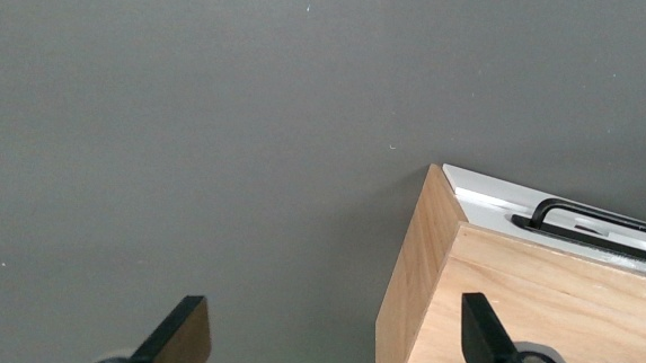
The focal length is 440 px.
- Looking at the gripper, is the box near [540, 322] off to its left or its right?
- Right.
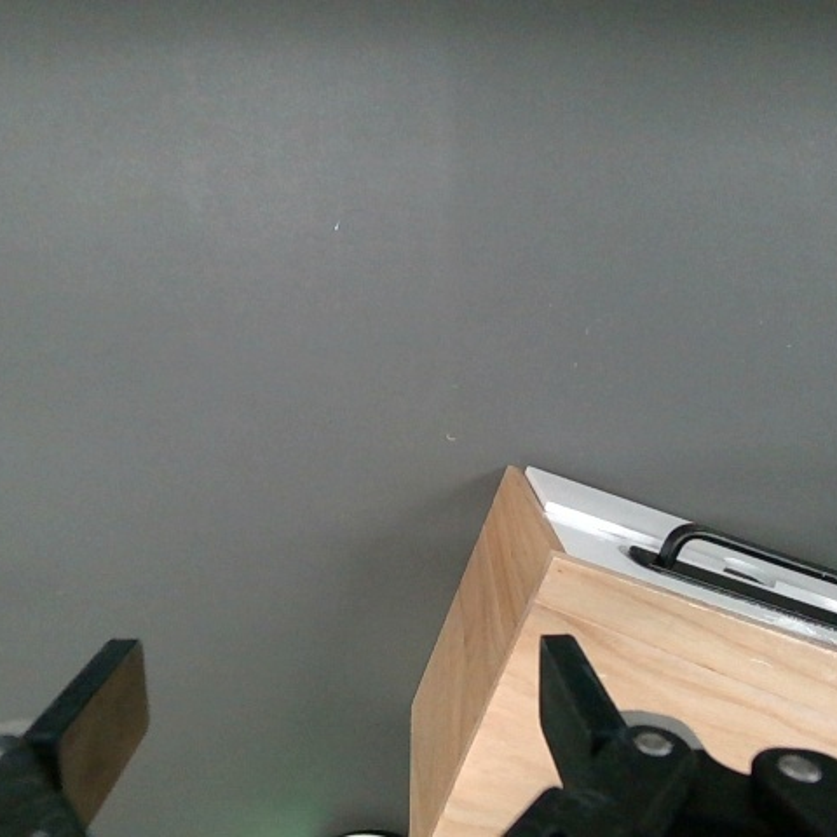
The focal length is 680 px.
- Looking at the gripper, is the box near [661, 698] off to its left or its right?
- Right.
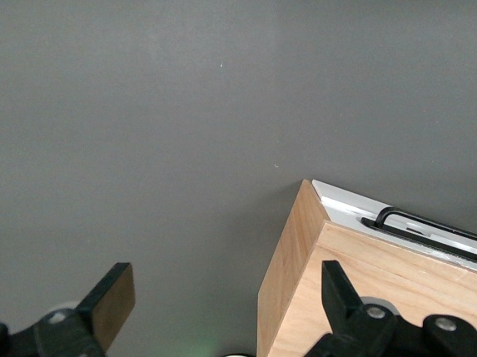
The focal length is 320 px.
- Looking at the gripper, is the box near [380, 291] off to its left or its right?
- Right.
